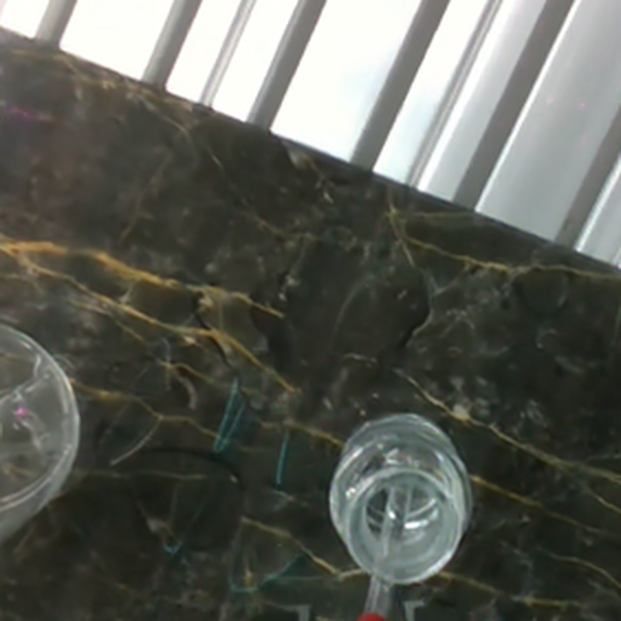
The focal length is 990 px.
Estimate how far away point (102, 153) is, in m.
0.359
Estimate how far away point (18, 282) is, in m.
0.364
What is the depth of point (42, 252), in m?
0.363
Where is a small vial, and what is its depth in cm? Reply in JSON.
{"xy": [401, 492], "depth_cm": 36.4}
